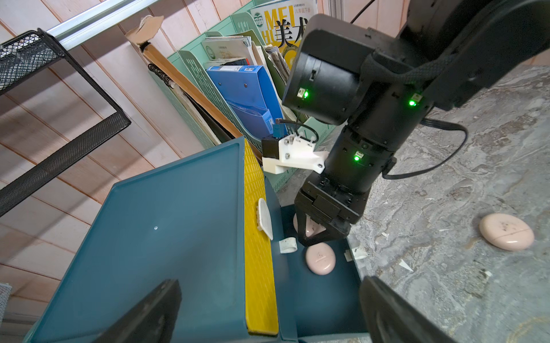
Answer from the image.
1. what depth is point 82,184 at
42.3 cm
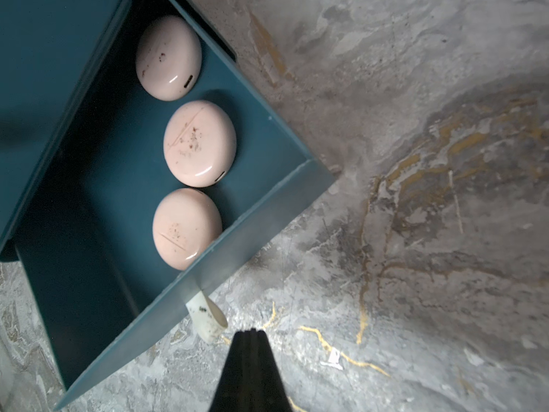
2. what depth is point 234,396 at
6.2 cm
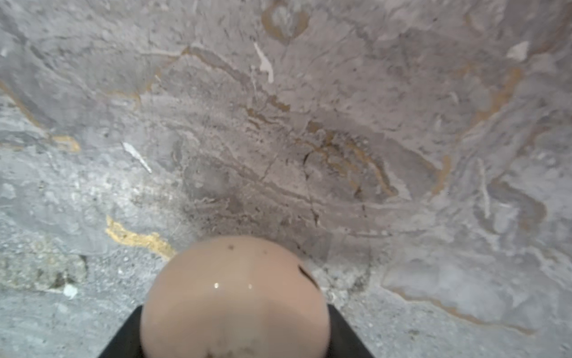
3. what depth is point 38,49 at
8.5 cm
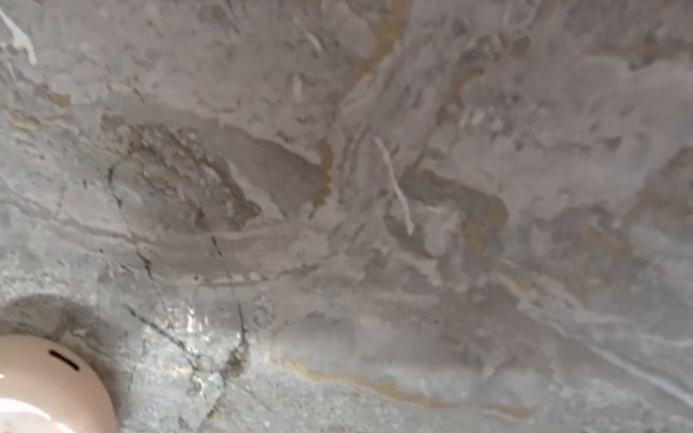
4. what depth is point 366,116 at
11.8 cm
